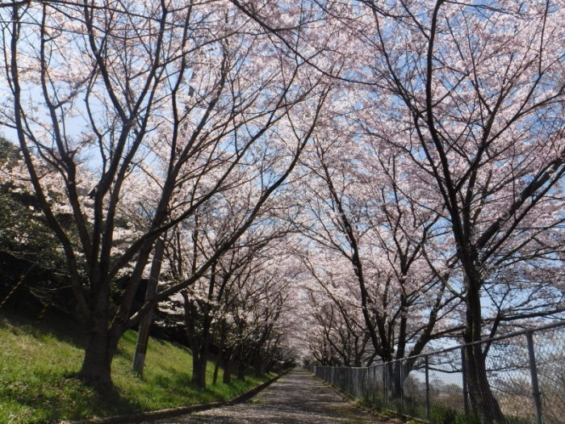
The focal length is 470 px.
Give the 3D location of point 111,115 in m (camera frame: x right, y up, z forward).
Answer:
(-3.51, 1.99, 9.66)

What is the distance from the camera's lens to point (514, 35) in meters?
8.55

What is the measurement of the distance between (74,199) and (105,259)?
1229 mm

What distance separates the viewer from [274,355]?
71.2 meters

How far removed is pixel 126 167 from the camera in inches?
343

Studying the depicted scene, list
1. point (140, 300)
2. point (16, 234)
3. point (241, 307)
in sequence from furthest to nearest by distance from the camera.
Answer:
1. point (140, 300)
2. point (241, 307)
3. point (16, 234)

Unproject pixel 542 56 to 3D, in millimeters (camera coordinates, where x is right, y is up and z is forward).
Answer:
(4563, 2716, 8250)

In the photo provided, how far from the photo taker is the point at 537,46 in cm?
848

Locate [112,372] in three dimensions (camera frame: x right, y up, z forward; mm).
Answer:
(-4399, -4159, 12188)

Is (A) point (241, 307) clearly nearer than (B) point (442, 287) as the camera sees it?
No

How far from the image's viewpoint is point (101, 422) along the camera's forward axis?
6941 mm

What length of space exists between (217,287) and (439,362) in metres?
12.4

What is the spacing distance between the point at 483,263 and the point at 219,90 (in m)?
6.52

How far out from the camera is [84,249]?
868 centimetres

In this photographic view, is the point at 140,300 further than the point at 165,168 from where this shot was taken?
Yes

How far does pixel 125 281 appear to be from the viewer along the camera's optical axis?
21000mm

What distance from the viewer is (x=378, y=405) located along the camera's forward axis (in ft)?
49.5

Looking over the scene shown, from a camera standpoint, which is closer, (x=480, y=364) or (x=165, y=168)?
(x=480, y=364)

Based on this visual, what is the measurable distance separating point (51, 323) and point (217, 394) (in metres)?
6.71

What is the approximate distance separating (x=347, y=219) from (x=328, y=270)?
725 centimetres

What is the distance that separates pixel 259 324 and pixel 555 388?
944 inches

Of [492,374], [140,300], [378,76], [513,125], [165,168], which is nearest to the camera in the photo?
[492,374]

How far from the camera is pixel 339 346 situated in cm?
5141
